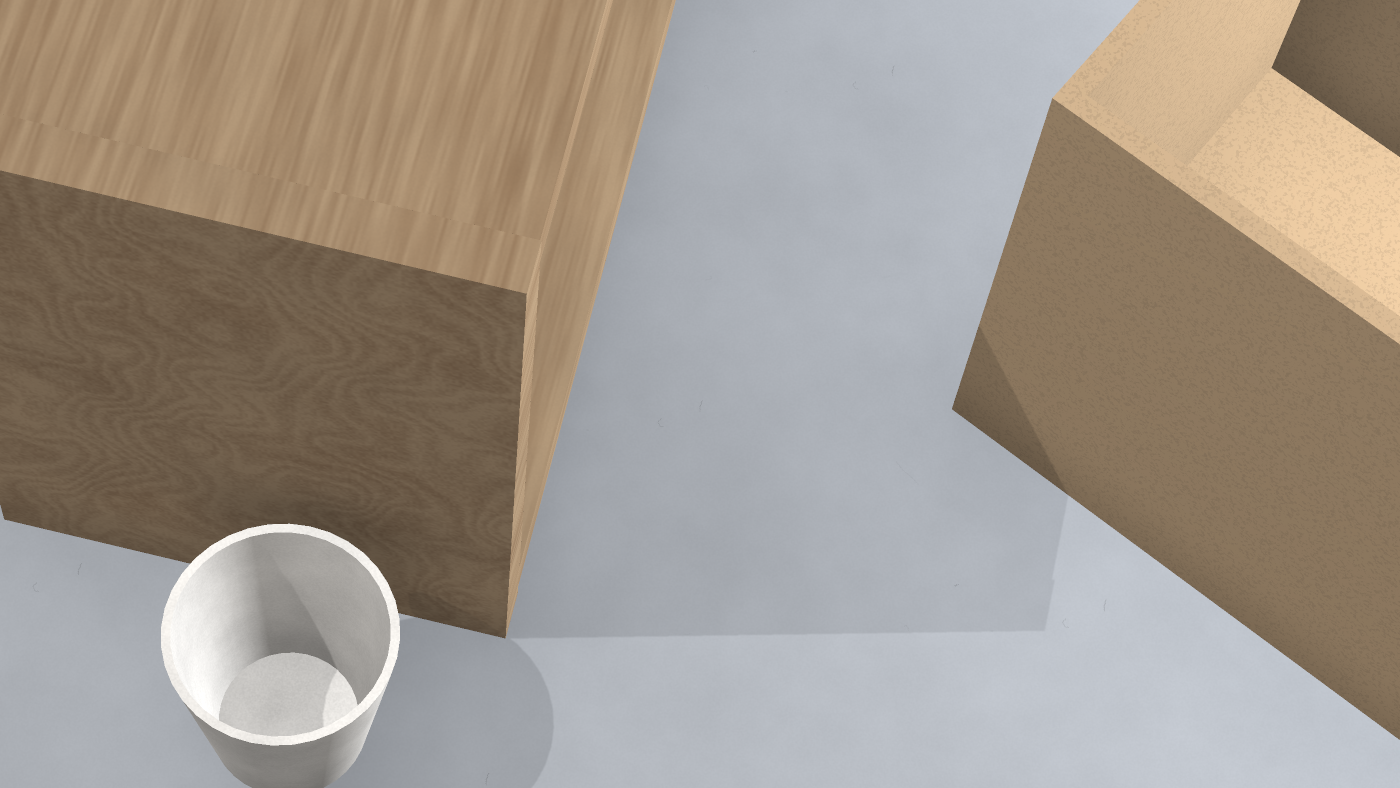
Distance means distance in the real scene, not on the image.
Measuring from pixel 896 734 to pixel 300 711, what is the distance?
0.20m

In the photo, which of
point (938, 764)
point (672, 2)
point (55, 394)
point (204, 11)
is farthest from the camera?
point (672, 2)

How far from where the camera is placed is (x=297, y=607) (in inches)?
45.66

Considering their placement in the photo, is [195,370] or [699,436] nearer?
[195,370]

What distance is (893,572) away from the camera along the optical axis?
1219mm

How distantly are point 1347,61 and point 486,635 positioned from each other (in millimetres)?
382

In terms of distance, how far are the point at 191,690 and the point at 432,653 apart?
0.10 m

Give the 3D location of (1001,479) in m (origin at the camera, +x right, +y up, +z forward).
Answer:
(0.107, -0.030, 1.237)

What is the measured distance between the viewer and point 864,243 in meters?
1.27

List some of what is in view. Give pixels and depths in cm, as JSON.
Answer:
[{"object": "cup", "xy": [282, 652], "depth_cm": 118.5}]

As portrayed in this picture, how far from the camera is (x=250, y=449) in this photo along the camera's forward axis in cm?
110.2

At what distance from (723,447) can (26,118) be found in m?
0.34

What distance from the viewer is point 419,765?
1.18 meters

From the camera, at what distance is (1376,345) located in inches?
40.59

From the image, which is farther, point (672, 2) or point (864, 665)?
point (672, 2)

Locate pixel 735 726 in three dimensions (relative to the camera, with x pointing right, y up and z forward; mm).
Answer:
(12, -114, 1190)

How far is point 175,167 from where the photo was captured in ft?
3.19

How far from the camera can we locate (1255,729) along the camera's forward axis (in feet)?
3.95
